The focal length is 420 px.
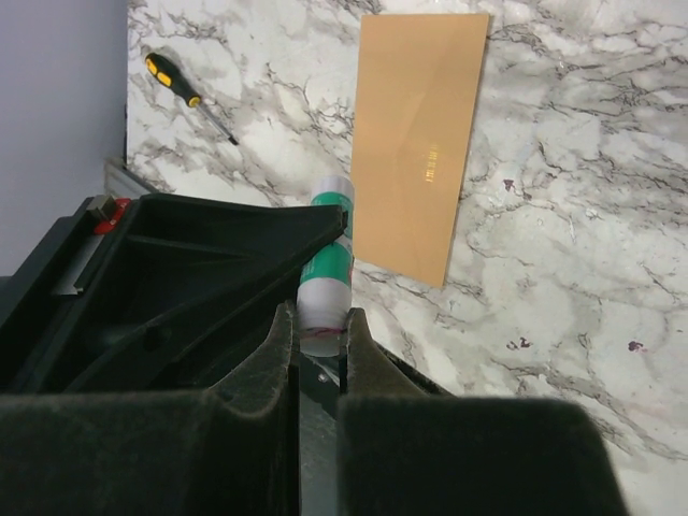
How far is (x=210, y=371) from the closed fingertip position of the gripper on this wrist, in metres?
0.049

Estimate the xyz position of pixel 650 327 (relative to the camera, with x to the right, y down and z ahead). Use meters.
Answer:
(0.221, 0.048, 0.303)

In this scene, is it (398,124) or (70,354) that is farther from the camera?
(398,124)

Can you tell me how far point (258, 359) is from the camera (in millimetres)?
97

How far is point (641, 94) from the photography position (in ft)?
0.874

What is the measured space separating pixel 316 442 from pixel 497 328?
311 millimetres

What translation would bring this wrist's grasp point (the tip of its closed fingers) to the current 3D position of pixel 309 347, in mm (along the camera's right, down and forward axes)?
(-4, 3, -42)

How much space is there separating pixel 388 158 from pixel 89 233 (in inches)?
10.80

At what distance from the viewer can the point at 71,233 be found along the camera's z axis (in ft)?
0.480

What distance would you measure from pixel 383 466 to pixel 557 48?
0.331m

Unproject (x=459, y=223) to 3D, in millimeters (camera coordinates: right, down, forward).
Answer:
(96, -33, 362)

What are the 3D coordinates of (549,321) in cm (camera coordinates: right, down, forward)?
(16.6, 5.0, 34.3)

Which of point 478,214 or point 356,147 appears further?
point 356,147

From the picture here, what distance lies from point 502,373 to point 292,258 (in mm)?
297

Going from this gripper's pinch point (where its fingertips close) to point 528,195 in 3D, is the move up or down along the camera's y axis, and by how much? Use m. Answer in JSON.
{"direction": "up", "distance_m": 0.070}

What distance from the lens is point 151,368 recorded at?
0.130 m

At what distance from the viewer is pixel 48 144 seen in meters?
0.578

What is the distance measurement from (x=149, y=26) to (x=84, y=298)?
0.508m

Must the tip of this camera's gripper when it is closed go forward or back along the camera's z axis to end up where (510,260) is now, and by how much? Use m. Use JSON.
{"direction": "forward", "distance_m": 0.198}

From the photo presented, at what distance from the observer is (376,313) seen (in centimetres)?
44.3

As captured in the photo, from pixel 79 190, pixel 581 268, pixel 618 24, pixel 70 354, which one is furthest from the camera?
pixel 79 190

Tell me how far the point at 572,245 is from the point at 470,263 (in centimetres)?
8.2

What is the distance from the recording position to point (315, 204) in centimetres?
19.1

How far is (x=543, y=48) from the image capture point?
289mm

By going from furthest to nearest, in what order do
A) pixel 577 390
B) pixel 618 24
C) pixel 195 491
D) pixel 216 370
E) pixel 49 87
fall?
pixel 49 87 > pixel 577 390 > pixel 618 24 > pixel 216 370 > pixel 195 491

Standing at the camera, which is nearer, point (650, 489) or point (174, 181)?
point (650, 489)

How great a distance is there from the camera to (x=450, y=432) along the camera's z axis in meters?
0.032
